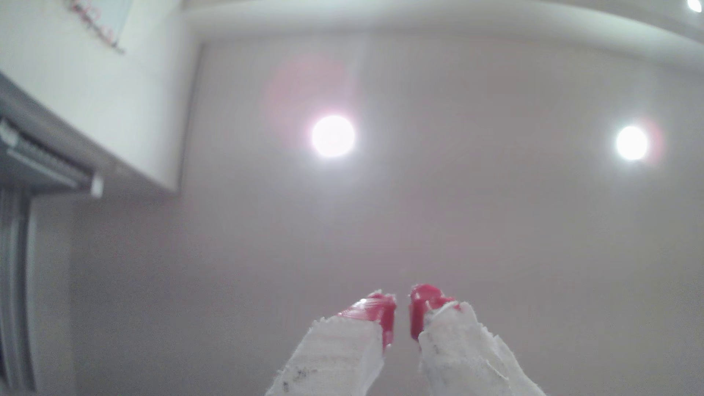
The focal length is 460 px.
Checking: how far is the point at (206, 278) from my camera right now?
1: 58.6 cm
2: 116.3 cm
2

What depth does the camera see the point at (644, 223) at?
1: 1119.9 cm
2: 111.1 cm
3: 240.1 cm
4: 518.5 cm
2

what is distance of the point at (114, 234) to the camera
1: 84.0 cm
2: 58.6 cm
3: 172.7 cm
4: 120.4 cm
4

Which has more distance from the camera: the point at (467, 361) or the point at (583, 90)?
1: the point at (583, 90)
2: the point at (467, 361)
1

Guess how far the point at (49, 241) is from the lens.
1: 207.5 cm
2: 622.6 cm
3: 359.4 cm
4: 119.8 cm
4

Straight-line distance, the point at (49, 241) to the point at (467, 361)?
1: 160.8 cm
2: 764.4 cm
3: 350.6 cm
1

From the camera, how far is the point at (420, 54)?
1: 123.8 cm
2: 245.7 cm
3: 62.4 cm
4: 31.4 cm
1

